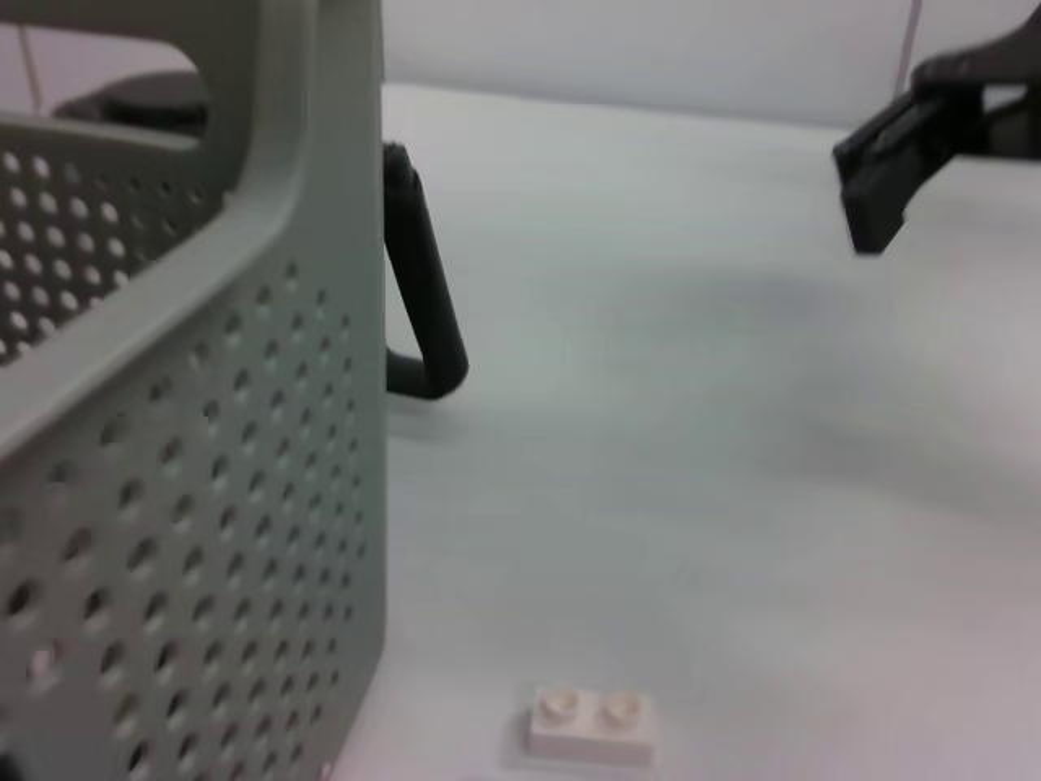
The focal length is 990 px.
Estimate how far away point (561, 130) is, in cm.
68.0
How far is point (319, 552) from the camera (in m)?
0.204
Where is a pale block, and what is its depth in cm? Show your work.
Position in the image: (594, 723)
Edge pixels: (527, 720), (655, 732)
Apparent span = sqrt((655 - 527)^2 + (732 - 720)^2) = 129 px
Physical span: about 3.2 cm
Distance = focal length * physical span / apparent span = 990 * 3.2 / 129 = 24.6 cm
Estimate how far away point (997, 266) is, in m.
0.505
